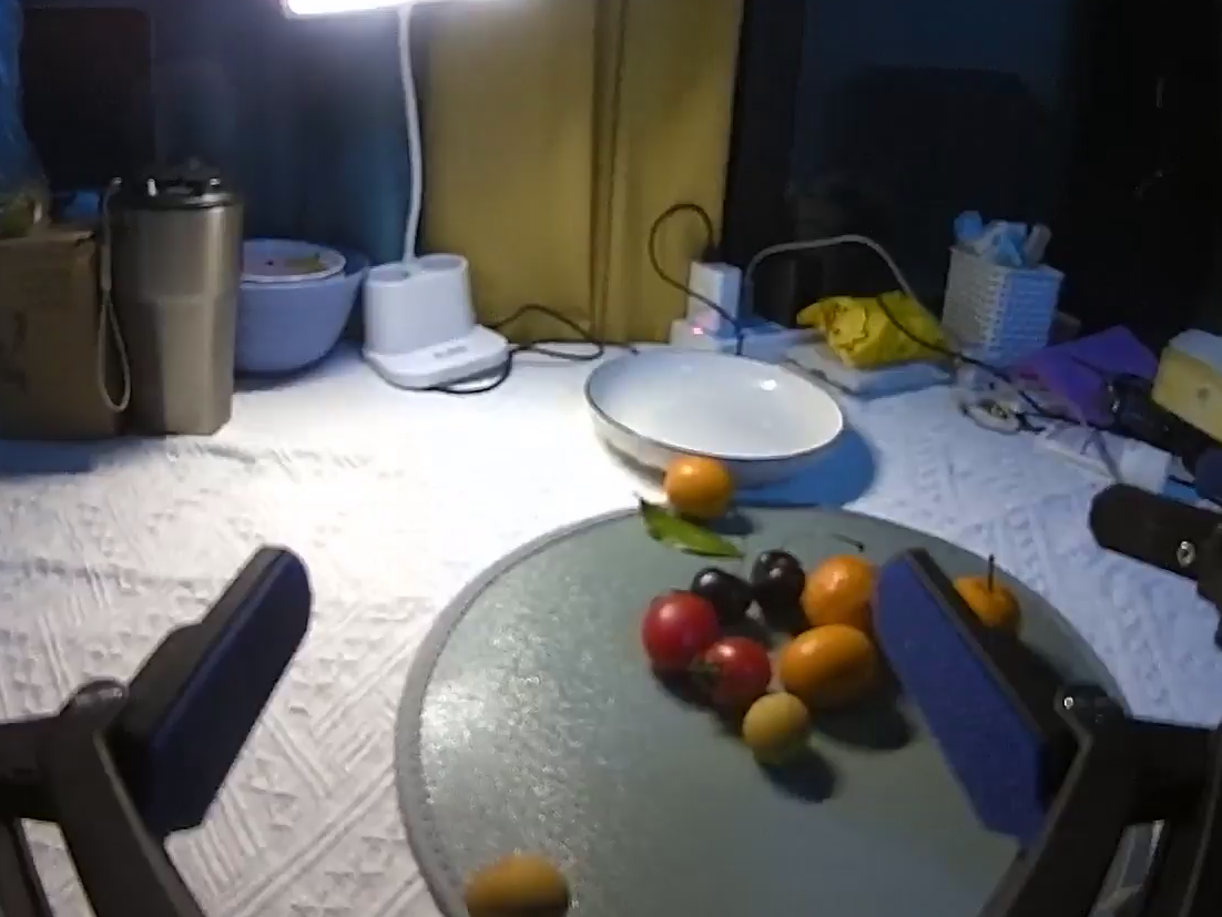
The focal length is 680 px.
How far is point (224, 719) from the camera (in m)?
0.073
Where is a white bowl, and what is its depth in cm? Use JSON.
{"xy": [755, 417], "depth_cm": 48.2}
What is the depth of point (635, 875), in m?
0.164
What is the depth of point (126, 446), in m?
0.349
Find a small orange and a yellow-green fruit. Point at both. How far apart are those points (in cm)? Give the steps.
Small orange: pixel (700, 488), depth: about 35.1 cm
Yellow-green fruit: pixel (515, 898), depth: about 13.4 cm
Offset in the image plane: about 10.6 cm
Depth offset = 35.1 - 13.4 = 21.7 cm
Straight-line distance = sqrt(offset in the image plane^2 + depth offset^2) = sqrt(10.6^2 + 21.7^2) = 24.2 cm
